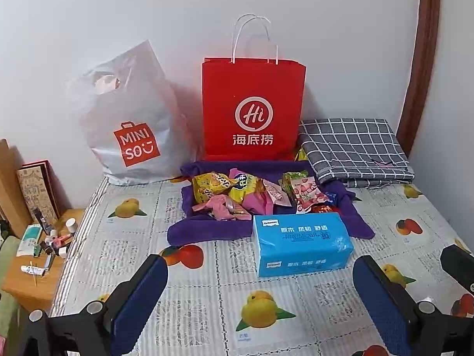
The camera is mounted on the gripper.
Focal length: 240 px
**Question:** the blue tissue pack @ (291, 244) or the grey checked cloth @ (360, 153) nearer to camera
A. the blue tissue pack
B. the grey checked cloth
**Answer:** A

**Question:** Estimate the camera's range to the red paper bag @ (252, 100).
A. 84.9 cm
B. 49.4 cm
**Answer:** B

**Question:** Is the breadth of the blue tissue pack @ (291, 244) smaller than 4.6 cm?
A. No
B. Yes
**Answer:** A

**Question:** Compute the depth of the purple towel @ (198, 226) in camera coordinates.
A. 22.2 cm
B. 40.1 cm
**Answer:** B

